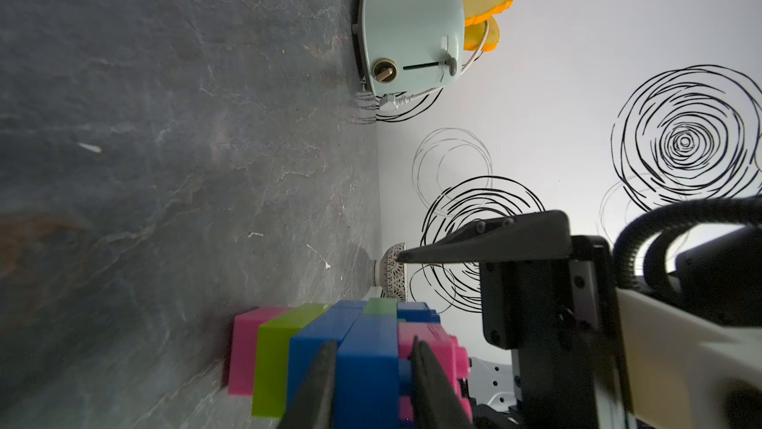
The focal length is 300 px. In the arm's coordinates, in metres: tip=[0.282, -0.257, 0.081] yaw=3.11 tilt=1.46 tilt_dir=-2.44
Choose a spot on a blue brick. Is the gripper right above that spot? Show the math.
Blue brick: at (367, 356)
Spot straight below the gripper: (166, 345)
Error right in the image ≈ -0.016 m, after correcting for the viewing angle (in raw pixels, the point is right of the landing spot)
Error up in the image ≈ 0.003 m
Image right, in the arm's axes = (cos(yaw), sin(yaw)) = (cos(3.11), sin(3.11)) = (-1.000, 0.032)
Image up, in the arm's axes = (-sin(yaw), cos(yaw)) = (-0.032, -1.000)
Move = error right × image right + error up × image up = -0.016 × (-1.000, 0.032) + 0.003 × (-0.032, -1.000) = (0.016, -0.004) m
Target = tip + move = (0.282, -0.257) + (0.016, -0.004) = (0.298, -0.261) m
Length of the move = √(0.016² + (-0.004)²) = 0.016 m
Lined up (within 0.02 m)? 0.016 < 0.02, so yes
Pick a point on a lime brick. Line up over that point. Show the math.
Lime brick: at (276, 332)
Spot straight below the gripper: (166, 345)
Error right in the image ≈ 0.015 m
Error up in the image ≈ 0.002 m
Image right, in the arm's axes = (cos(yaw), sin(yaw)) = (cos(3.11), sin(3.11)) = (-1.000, 0.032)
Image up, in the arm's axes = (-sin(yaw), cos(yaw)) = (-0.032, -1.000)
Move = error right × image right + error up × image up = 0.015 × (-1.000, 0.032) + 0.002 × (-0.032, -1.000) = (-0.015, -0.002) m
Target = tip + move = (0.282, -0.257) + (-0.015, -0.002) = (0.267, -0.259) m
Length of the move = √((-0.015)² + (-0.002)²) = 0.015 m
Lined up to begin with (within 0.02 m)? 0.015 < 0.02, so yes
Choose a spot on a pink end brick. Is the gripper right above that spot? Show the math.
Pink end brick: at (244, 341)
Spot straight below the gripper: (166, 345)
Error right in the image ≈ 0.035 m
Error up in the image ≈ -0.006 m
Image right, in the arm's axes = (cos(yaw), sin(yaw)) = (cos(3.11), sin(3.11)) = (-1.000, 0.032)
Image up, in the arm's axes = (-sin(yaw), cos(yaw)) = (-0.032, -1.000)
Move = error right × image right + error up × image up = 0.035 × (-1.000, 0.032) + (-0.006) × (-0.032, -1.000) = (-0.035, 0.007) m
Target = tip + move = (0.282, -0.257) + (-0.035, 0.007) = (0.247, -0.250) m
Length of the move = √((-0.035)² + 0.007²) = 0.036 m
Lined up (within 0.02 m)? 0.036 ≥ 0.02, so no
